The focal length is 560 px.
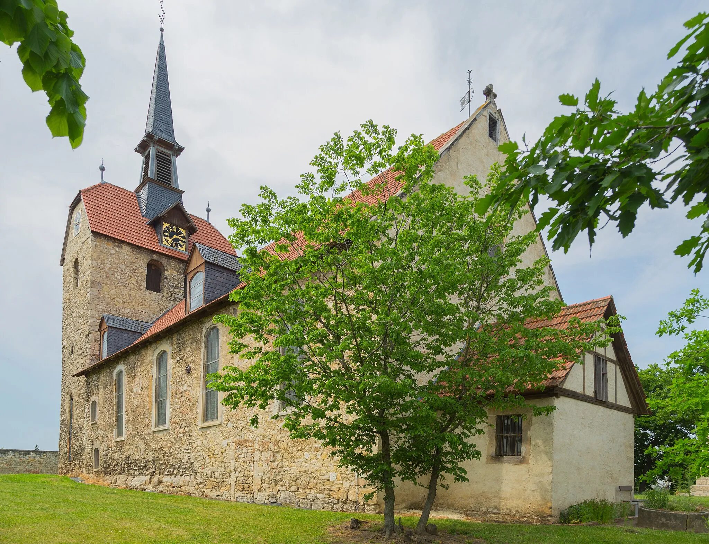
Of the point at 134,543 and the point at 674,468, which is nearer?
the point at 134,543

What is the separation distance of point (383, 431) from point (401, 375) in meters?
1.53

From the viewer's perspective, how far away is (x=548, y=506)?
34.2 ft

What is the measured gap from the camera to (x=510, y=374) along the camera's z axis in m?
8.51

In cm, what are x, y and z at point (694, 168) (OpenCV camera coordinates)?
(189, -57, 313)

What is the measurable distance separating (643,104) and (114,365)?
77.4 ft

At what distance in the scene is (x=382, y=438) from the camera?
30.2ft

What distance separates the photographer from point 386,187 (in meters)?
12.3

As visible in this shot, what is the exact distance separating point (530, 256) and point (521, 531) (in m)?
9.26

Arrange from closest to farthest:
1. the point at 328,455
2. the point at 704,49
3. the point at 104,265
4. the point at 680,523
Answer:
the point at 704,49, the point at 680,523, the point at 328,455, the point at 104,265

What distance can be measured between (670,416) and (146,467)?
20.4 meters

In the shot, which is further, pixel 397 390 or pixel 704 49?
pixel 397 390

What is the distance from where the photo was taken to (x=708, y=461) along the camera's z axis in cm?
1033

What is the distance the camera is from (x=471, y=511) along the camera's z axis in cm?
1141

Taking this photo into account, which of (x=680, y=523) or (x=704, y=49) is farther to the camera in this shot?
(x=680, y=523)

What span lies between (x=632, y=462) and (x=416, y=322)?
8353 millimetres

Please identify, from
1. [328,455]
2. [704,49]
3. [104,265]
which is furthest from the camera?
[104,265]

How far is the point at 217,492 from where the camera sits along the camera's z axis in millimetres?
15516

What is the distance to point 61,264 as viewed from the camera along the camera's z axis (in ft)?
98.3

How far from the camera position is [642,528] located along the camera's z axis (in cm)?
1009

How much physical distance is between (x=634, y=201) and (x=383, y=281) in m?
5.66

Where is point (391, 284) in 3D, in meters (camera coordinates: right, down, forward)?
(0.59, 0.20, 8.88)

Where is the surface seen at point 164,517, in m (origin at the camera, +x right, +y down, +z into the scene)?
(-3.58, 4.63, 10.59)
